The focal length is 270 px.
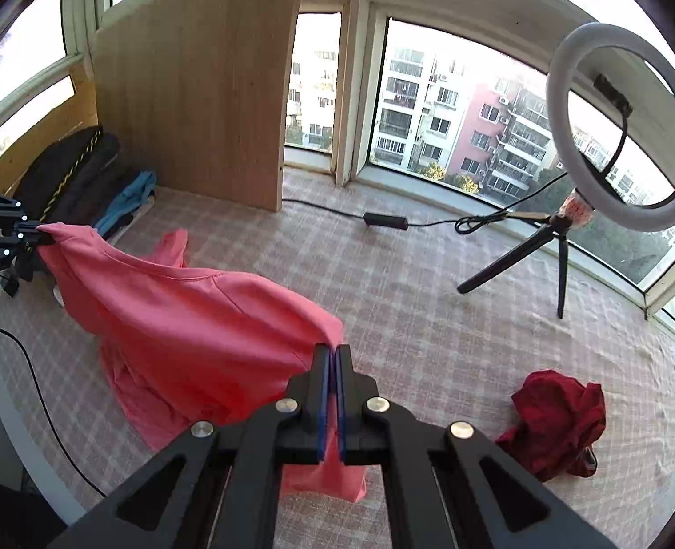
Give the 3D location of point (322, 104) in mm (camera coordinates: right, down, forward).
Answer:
(-27, -310, 429)

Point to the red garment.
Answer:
(558, 419)

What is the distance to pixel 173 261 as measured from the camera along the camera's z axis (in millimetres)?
342

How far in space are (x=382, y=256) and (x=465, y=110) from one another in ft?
0.96

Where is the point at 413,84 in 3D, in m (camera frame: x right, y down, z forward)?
(0.126, -0.311, 0.356)

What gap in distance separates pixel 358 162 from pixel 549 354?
45.0 cm

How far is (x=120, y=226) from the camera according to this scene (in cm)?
36.9

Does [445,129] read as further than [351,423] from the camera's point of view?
Yes

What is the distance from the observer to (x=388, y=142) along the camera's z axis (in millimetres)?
454

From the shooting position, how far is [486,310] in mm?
344

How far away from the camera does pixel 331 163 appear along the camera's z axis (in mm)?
473

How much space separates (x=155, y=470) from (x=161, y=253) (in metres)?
0.39

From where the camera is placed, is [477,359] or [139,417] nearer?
[139,417]

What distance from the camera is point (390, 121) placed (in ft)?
1.39

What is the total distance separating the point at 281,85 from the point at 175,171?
0.28 metres

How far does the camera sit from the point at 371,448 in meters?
0.06

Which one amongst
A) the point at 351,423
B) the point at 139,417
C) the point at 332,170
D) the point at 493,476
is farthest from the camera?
the point at 332,170

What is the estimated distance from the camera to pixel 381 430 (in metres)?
0.07
